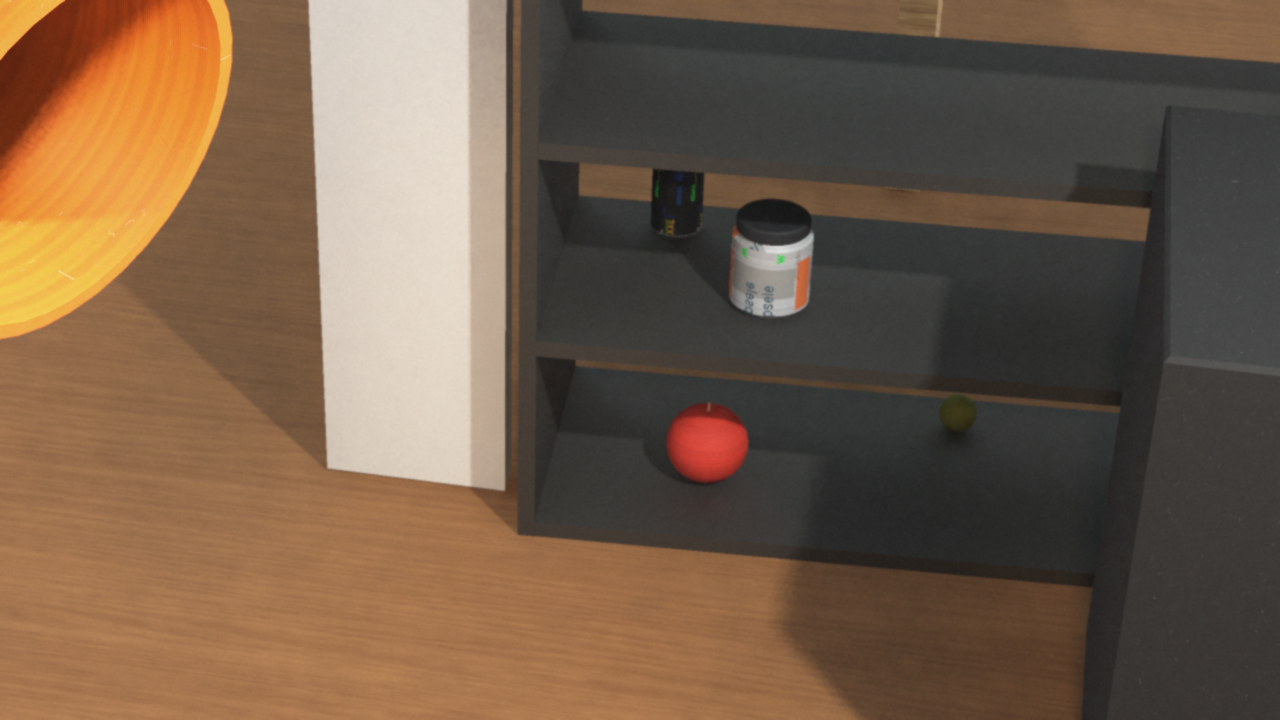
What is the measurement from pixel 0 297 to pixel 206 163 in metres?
2.81

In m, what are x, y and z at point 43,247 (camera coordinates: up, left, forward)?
(0.021, 0.112, 0.485)

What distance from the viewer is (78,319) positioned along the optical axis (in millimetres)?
2902

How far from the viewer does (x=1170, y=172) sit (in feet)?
6.74

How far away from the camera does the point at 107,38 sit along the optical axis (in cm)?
48.8

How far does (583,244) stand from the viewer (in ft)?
8.59

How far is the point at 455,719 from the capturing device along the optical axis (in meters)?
2.33

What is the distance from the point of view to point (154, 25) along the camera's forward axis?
1.576 feet

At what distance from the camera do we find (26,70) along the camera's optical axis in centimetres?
49.7

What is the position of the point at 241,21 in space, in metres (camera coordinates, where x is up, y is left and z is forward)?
(0.474, 0.558, 3.604)

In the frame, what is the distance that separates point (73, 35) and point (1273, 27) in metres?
3.38

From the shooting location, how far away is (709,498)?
260.8 centimetres

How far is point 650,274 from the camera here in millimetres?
2569

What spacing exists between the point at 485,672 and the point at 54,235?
1.92 metres

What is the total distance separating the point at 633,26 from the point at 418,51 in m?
0.27

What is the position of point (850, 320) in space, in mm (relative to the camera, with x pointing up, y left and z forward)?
(38, -205, 2504)

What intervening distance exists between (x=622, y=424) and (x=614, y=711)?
0.45 metres

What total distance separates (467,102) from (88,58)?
6.321 feet
